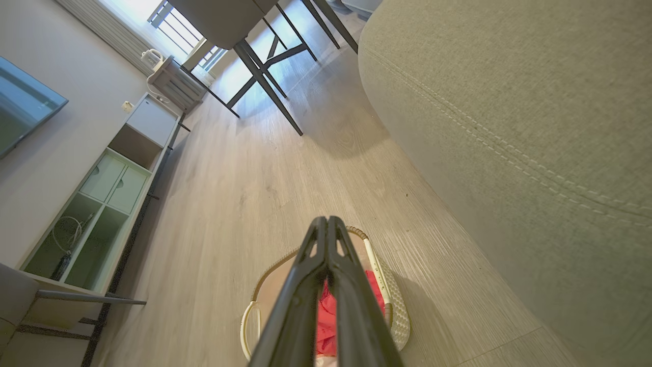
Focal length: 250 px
Question: ok so the spot at pixel (100, 68) and the spot at pixel (398, 283), which one is further away from the camera in this shot
Answer: I think the spot at pixel (100, 68).

Question: From the camera, how far is the spot at pixel (106, 14) (cm)?
Answer: Depth: 239.5 centimeters.

Question: quick check: the spot at pixel (596, 109) or the spot at pixel (363, 291) closer to cam?
Answer: That's the spot at pixel (363, 291).

Question: What's the z-distance of the spot at pixel (375, 133) from the camera (cm)?
Answer: It's roughly 80.8 centimeters from the lens.

